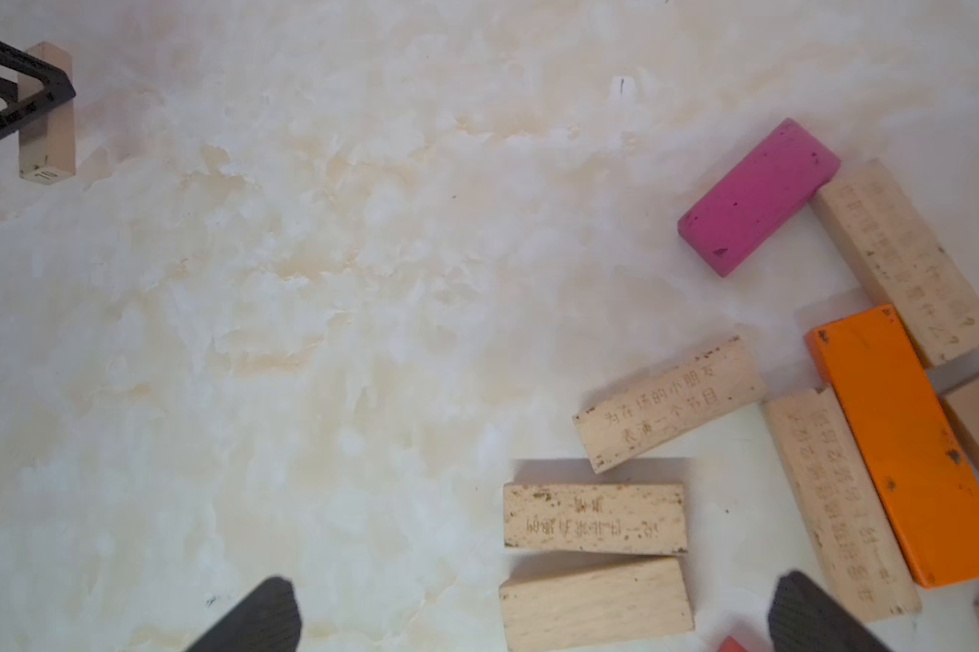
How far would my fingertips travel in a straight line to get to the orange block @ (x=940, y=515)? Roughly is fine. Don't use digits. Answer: Sixteen centimetres
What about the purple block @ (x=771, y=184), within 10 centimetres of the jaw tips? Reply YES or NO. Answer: NO
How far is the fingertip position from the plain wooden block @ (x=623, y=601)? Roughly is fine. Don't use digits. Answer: Twelve centimetres
